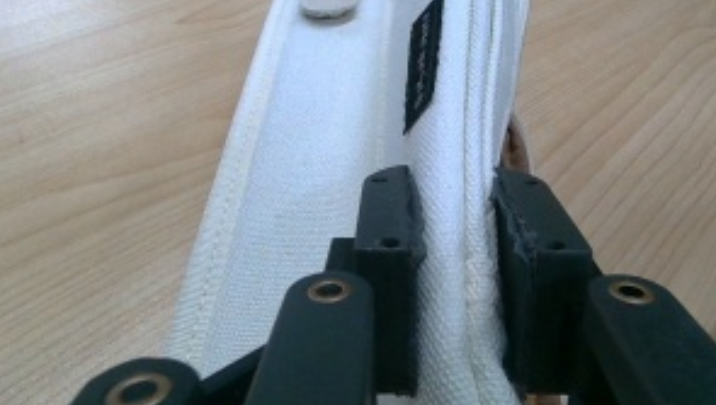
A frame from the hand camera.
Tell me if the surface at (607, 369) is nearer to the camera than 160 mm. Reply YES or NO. YES.
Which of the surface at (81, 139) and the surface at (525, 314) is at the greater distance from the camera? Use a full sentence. Looking at the surface at (81, 139) and the surface at (525, 314), the one further back is the surface at (81, 139).
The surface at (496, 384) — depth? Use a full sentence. From the viewpoint of this photo, the surface at (496, 384) is 86 mm away.
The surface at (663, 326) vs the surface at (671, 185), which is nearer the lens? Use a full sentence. Out of the surface at (663, 326) and the surface at (671, 185), closest to the camera is the surface at (663, 326).
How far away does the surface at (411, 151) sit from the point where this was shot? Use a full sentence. From where the picture was taken, the surface at (411, 151) is about 130 mm away.
